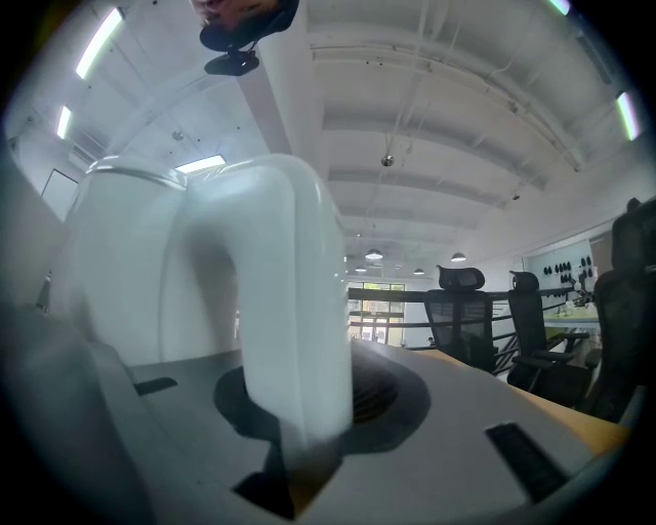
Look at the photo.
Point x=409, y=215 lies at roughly 4.7 meters from the camera.
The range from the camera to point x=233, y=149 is 2.6 meters.
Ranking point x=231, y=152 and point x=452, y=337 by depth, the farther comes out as point x=231, y=152.
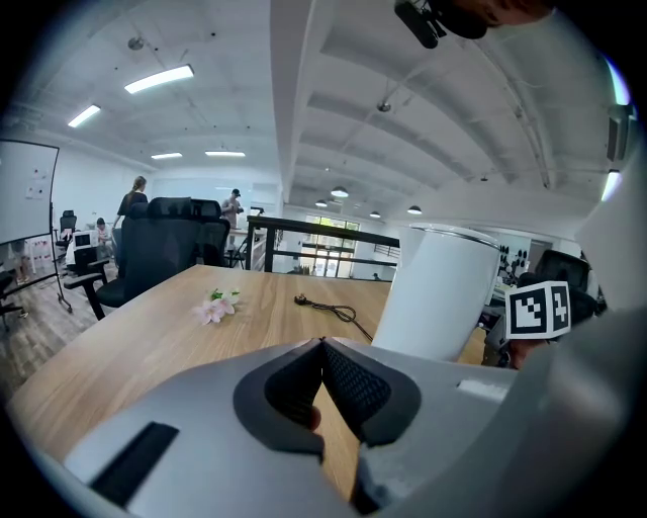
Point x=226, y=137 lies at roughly 3.5 meters from the camera.
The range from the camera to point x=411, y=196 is 6.1 meters.
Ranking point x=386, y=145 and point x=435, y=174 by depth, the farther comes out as point x=435, y=174.
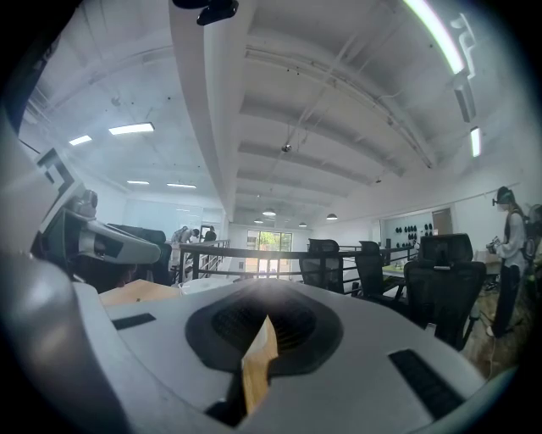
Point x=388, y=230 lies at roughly 4.6 meters from the camera.
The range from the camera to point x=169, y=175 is 4.7 meters.
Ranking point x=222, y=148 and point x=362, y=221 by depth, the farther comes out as point x=362, y=221.
